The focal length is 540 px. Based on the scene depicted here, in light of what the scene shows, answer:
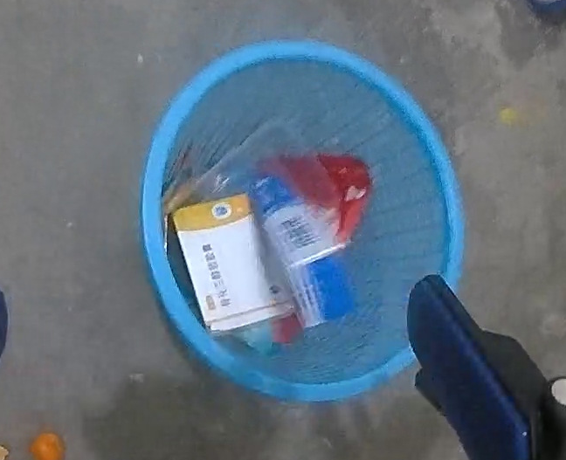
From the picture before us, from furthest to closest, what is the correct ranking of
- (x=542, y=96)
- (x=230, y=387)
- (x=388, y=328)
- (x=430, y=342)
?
(x=542, y=96) → (x=230, y=387) → (x=388, y=328) → (x=430, y=342)

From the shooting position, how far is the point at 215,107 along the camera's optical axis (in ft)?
1.33

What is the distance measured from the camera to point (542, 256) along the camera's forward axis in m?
0.78

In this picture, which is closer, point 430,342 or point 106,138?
point 430,342

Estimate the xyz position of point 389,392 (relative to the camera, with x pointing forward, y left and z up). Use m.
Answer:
(0.619, -0.131, -0.197)

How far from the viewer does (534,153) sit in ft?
2.65

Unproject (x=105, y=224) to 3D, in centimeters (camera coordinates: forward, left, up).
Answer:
(50.5, 17.3, 0.3)

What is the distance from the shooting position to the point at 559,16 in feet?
3.08

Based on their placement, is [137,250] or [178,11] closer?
[137,250]

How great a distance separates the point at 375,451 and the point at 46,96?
544 millimetres

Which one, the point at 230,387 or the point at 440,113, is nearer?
the point at 230,387

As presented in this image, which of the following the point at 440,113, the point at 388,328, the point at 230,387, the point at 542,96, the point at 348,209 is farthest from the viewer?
the point at 542,96

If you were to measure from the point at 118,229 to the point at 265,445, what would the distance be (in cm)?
27.7

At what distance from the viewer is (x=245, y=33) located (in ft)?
1.99

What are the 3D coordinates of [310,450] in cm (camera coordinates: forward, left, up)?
(56.4, -3.6, -24.7)

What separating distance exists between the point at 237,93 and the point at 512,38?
660 millimetres

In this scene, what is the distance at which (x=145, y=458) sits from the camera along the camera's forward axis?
1.600 ft

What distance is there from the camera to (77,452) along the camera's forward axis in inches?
18.15

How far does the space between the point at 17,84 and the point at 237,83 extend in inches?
10.10

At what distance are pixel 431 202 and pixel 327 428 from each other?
0.958ft

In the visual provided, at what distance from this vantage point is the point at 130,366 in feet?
1.63

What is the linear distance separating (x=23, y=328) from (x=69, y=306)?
1.98 inches

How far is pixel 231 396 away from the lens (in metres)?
0.54
